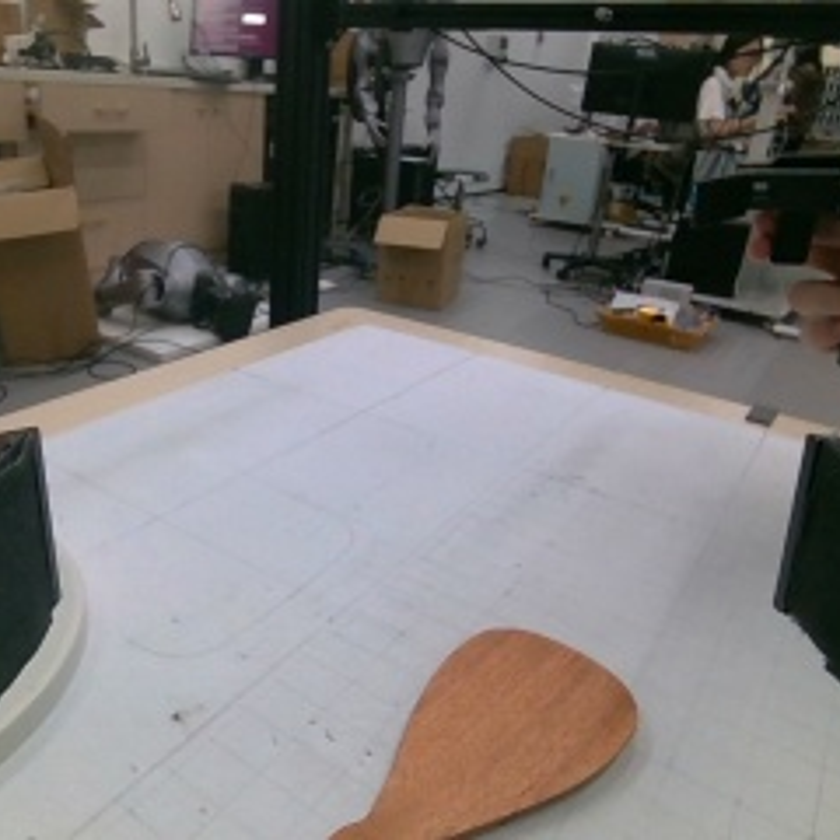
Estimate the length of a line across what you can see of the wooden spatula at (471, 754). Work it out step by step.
True size ≈ 5.6 cm
Edge pixels: (412, 718), (546, 800)
Apparent size = √((546 − 412)² + (800 − 718)²) = 157 px
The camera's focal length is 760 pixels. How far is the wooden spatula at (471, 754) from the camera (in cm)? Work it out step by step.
Distance from the camera = focal length × true size ÷ apparent size = 760 × 5.6 ÷ 157 = 27.1 cm
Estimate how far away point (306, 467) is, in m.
0.489
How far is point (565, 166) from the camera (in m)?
4.740
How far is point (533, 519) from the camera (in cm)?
44.6
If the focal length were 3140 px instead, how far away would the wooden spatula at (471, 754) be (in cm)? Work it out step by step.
Distance from the camera = focal length × true size ÷ apparent size = 3140 × 5.6 ÷ 157 = 112.0 cm
